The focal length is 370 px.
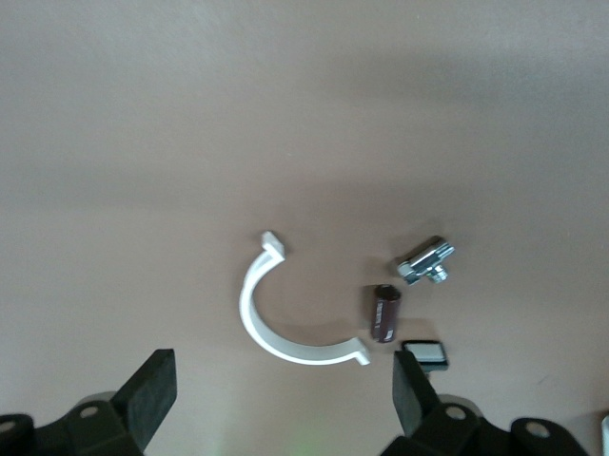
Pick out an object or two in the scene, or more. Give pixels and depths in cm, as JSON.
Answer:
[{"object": "metal fitting", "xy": [425, 262], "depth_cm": 38.0}, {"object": "brown cylinder", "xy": [383, 313], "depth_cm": 40.2}]

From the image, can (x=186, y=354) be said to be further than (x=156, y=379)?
Yes

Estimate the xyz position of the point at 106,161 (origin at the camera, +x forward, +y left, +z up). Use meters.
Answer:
(0.351, 0.193, 0.067)

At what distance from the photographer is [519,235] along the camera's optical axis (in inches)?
15.07

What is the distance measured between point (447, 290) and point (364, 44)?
27.2 centimetres

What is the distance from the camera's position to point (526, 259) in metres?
0.40

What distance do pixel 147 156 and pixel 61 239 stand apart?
14.3 cm

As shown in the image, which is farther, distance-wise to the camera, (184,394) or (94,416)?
(184,394)

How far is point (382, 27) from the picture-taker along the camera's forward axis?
0.30 meters

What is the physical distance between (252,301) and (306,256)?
8.7 cm

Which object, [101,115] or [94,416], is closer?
[94,416]

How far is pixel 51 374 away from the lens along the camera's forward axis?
48.1 centimetres

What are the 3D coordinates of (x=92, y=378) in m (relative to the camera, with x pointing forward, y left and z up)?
(0.483, 0.284, -0.194)

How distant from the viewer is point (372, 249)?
15.45 inches

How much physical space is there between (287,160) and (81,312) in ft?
1.02

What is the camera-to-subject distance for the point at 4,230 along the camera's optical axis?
385 millimetres

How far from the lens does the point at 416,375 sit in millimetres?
126

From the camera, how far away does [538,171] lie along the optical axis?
1.154 feet
